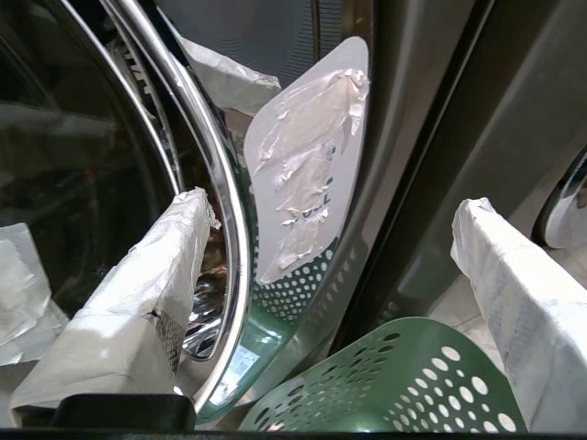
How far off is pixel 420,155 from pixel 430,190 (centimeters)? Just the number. 3.4
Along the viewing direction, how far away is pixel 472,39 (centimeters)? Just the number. 19.8
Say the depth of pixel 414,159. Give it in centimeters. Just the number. 25.9
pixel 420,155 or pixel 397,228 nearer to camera pixel 420,155
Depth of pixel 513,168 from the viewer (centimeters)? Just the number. 27.0
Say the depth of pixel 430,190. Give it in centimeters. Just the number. 28.1
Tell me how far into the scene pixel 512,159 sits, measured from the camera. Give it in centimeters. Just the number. 26.0
